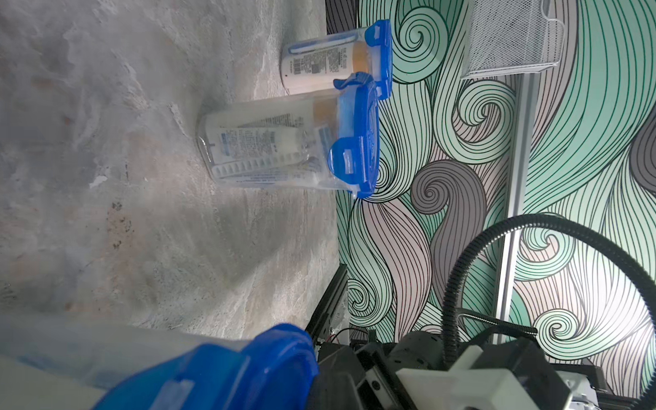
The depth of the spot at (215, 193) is 261 mm.
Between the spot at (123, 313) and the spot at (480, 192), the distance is 700 mm.
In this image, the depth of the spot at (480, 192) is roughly 669 mm.
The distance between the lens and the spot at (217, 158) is 246 mm.
